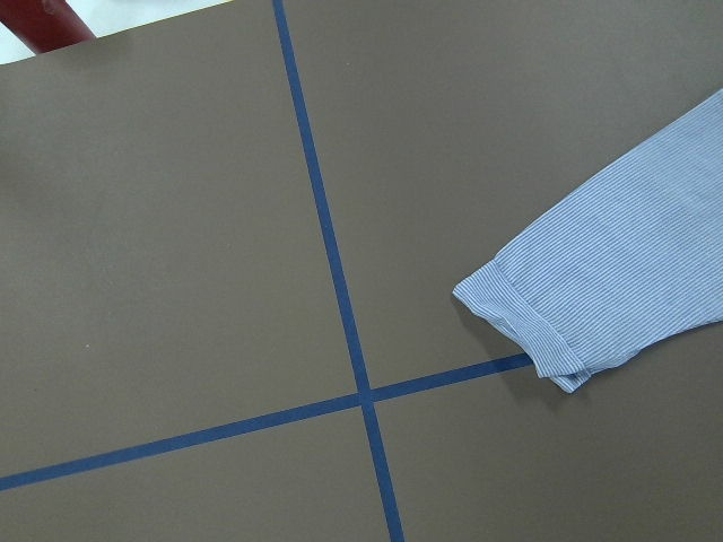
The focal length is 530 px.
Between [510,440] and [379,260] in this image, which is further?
[379,260]

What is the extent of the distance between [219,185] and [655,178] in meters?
0.368

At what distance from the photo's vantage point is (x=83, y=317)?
44.7 centimetres

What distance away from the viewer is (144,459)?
41.3 centimetres

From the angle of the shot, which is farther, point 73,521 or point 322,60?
point 322,60

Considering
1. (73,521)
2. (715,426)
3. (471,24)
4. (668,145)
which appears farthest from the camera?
(471,24)

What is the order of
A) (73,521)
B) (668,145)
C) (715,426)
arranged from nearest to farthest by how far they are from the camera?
(715,426) → (73,521) → (668,145)

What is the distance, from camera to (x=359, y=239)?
441 mm

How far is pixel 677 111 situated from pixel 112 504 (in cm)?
56.0

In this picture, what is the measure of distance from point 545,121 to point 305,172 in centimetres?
21.1

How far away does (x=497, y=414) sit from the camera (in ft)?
1.301

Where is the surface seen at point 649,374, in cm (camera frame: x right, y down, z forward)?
(21.5, 7.5, 39.3)

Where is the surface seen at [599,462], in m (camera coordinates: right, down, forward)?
(0.173, 0.137, 0.382)

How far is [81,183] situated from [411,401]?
353 millimetres

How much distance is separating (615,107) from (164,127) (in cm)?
40.1

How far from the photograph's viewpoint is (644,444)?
38.2 centimetres

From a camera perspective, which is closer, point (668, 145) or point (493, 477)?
point (493, 477)

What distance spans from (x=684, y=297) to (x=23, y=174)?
1.903 feet

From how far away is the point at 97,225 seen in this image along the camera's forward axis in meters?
0.467

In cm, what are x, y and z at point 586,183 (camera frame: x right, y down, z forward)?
(18.5, -7.5, 43.3)

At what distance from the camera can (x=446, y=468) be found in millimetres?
391

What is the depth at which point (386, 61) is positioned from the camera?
1.578ft

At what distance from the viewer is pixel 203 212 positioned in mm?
460
